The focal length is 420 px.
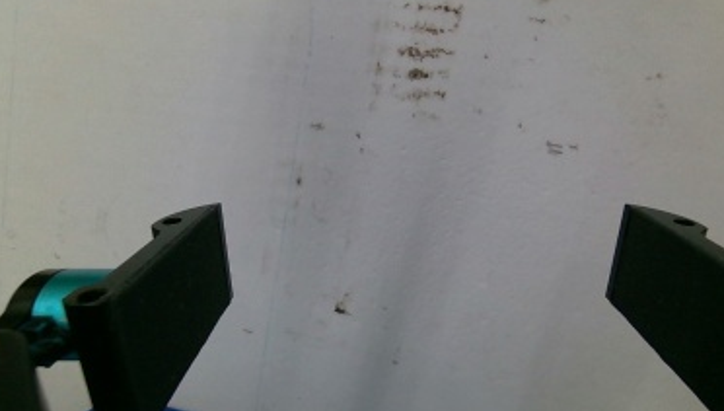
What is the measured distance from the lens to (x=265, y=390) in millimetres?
251

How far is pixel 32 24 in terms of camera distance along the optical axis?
0.257 m

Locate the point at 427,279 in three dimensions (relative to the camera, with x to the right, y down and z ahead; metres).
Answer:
(0.036, 0.041, 0.230)

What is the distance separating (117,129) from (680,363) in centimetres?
28.0

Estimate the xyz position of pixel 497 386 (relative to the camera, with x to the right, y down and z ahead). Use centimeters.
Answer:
(7.5, 10.0, 22.8)

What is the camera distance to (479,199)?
0.730ft

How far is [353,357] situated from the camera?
0.241 metres

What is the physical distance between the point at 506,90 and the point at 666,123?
8.1cm

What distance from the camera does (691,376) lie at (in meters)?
0.074

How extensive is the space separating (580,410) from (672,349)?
0.175m

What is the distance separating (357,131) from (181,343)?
0.166 m

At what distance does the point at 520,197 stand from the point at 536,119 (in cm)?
4.1

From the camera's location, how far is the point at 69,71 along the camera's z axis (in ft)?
0.840

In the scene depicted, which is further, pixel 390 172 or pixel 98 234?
pixel 98 234

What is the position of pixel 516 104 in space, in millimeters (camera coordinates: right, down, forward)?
(80, -52, 216)

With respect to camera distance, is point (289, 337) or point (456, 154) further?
point (289, 337)

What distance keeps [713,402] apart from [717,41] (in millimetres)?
206

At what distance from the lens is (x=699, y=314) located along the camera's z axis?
0.238 feet

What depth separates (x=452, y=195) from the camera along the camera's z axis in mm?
224

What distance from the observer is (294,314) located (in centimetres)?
24.4
